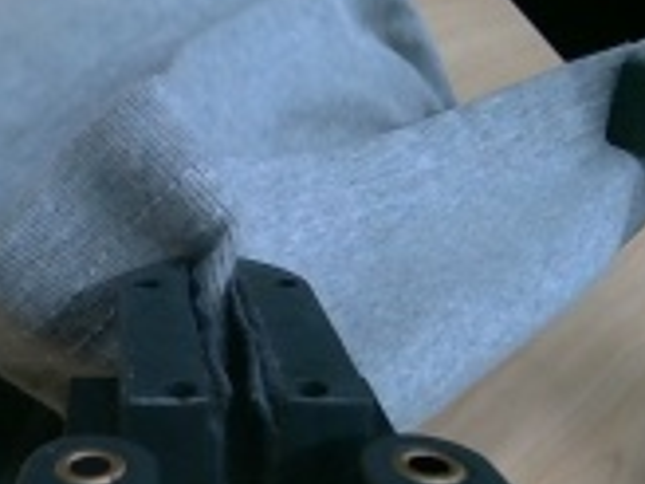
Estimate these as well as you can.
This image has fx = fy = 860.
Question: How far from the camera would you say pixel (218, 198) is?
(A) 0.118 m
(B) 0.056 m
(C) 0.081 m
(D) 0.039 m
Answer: (A) 0.118 m

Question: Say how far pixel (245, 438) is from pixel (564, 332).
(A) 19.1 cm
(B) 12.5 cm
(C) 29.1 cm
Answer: (C) 29.1 cm

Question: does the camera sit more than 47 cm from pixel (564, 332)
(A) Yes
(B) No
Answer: (B) No

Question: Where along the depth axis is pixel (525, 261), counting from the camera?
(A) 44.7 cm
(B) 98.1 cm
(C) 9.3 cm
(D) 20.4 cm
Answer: (D) 20.4 cm

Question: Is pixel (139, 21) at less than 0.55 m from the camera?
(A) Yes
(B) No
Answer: (A) Yes

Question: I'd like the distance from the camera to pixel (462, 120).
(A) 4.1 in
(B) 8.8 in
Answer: (B) 8.8 in

